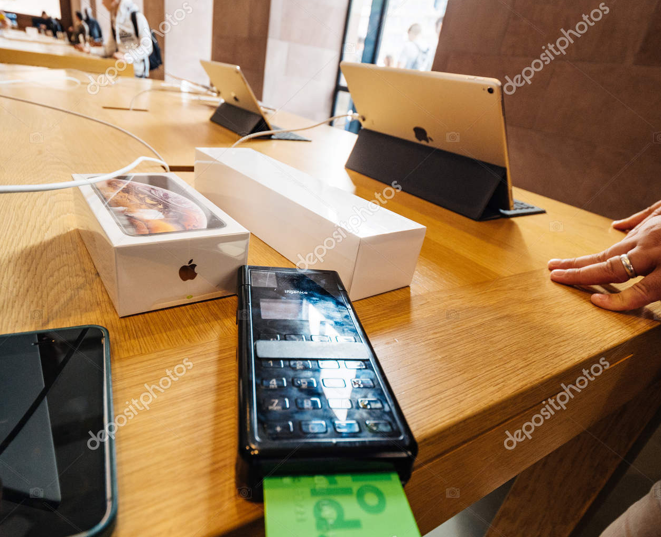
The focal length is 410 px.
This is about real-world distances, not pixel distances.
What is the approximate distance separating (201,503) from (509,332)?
0.34 meters

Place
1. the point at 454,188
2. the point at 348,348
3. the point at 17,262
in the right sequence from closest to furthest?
the point at 348,348
the point at 17,262
the point at 454,188

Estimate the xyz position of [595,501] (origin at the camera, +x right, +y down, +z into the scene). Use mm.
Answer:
(711, 630, 1121)

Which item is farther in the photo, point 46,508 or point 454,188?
point 454,188

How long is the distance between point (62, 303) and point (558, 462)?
1012mm

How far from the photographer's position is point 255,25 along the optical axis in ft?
10.9

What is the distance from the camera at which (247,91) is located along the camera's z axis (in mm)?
1187

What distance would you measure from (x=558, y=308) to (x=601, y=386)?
0.10m

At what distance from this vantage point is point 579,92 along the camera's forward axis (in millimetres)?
1924

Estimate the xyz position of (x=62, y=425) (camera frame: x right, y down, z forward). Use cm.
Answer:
(-16, 9, 23)

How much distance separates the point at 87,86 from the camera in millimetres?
1850

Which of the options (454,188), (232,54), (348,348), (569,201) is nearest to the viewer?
(348,348)

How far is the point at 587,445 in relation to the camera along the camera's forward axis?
36.0 inches

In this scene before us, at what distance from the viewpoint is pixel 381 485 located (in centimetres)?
24

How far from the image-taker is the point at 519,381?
0.37 m

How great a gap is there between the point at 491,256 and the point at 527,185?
5.85 feet

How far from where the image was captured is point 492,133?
2.20 ft

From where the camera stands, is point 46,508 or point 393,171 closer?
point 46,508

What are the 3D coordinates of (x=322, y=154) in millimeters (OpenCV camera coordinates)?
(-25, -291, 1089)

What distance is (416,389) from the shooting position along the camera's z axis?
1.09 feet

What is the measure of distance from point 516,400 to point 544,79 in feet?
6.91

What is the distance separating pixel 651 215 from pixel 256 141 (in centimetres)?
90
